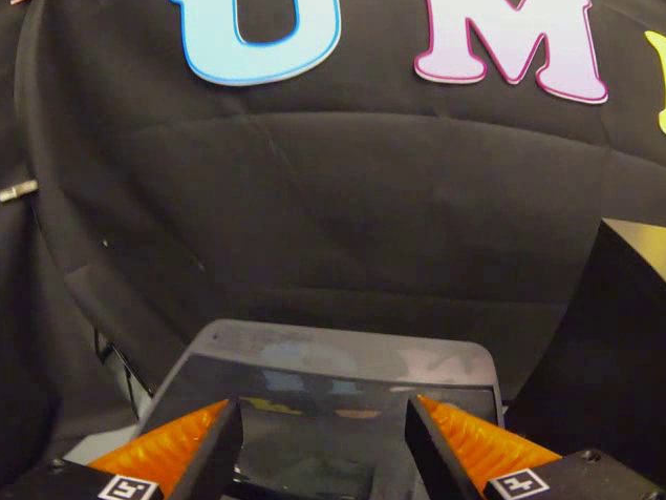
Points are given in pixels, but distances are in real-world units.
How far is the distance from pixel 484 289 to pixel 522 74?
0.46m

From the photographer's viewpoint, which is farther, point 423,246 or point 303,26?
point 423,246

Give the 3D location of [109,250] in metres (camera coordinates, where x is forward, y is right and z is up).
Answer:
(0.749, -0.570, 0.008)

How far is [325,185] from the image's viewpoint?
57.4 cm

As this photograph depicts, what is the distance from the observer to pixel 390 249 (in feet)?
2.03

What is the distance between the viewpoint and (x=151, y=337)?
36.02 inches

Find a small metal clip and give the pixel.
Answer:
[17,190]

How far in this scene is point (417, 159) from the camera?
52.8 cm

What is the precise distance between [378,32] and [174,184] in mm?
485

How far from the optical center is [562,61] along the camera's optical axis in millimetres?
385

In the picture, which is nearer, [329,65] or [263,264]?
[329,65]

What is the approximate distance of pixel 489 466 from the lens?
0.08 metres

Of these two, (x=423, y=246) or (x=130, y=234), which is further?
(x=130, y=234)

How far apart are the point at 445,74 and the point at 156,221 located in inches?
25.38

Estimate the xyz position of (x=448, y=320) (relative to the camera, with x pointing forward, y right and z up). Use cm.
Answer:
(68.4, 24.5, -16.8)

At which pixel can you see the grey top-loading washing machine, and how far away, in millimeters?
(333, 349), 333 millimeters

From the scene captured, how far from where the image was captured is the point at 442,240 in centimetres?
59.2

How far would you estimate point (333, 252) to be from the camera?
2.104ft

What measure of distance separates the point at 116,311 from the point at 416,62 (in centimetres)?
101.8
